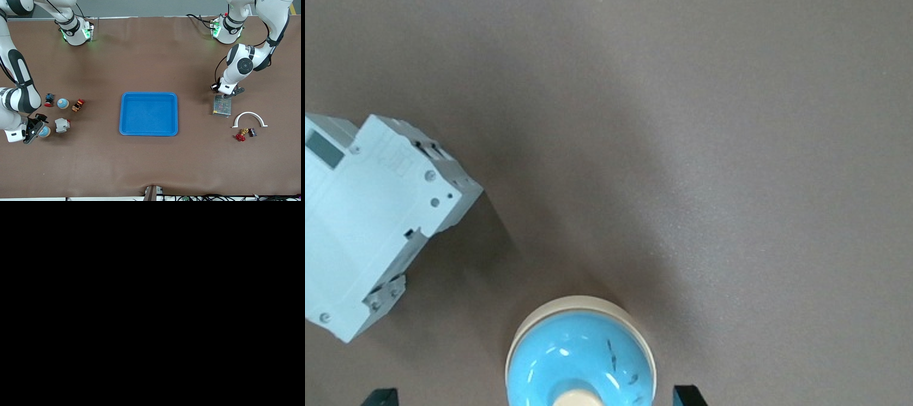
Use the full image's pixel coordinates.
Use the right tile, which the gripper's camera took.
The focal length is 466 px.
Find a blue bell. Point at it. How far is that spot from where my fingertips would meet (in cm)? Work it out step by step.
Where the fingertips would meet: at (536, 394), depth ≈ 16.4 cm
Blue bell: at (580, 392), depth ≈ 16.3 cm
Forward = object depth - fingertip depth = 16.3 - 16.4 = -0.1 cm
Right of the fingertips ≈ 1.6 cm
Down from the fingertips ≈ -0.1 cm
Distance = √(forward² + right² + down²) = √((-0.1)² + 1.6² + (-0.1)²) = 1.6 cm
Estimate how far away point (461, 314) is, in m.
0.20
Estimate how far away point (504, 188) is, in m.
0.20
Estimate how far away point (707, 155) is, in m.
0.19
